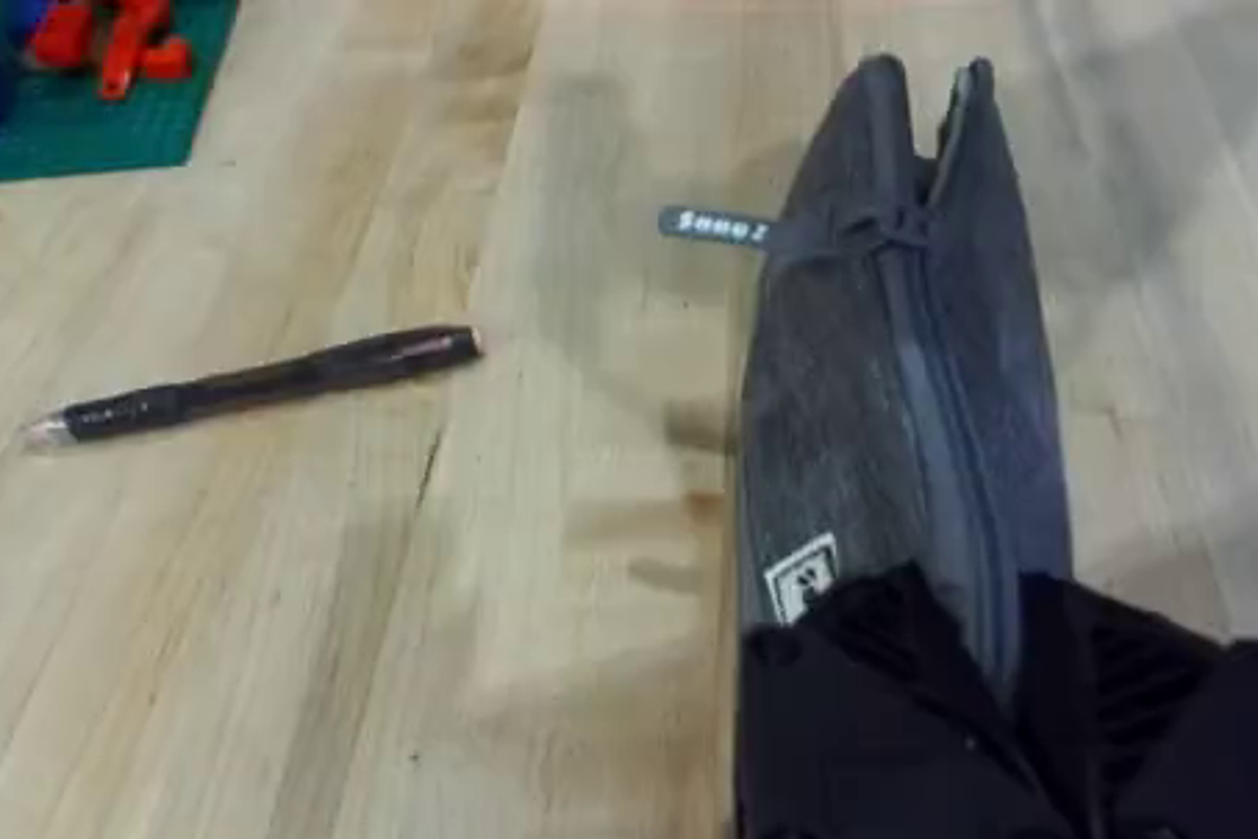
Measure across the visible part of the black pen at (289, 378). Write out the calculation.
Actual size ~ 14.5 cm
Endpoints: (27, 431), (479, 341)
Size in the image = sqrt((479 - 27)**2 + (431 - 341)**2) = 461 px
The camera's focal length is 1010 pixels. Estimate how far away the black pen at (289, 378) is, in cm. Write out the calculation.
Depth = focal length * actual size / size in the image = 1010 * 14.5 / 461 = 31.8 cm
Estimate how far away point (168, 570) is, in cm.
29.0
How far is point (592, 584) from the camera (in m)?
0.283
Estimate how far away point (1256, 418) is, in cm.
31.1
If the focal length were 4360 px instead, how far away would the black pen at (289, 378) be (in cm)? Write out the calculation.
Depth = focal length * actual size / size in the image = 4360 * 14.5 / 461 = 137.1 cm
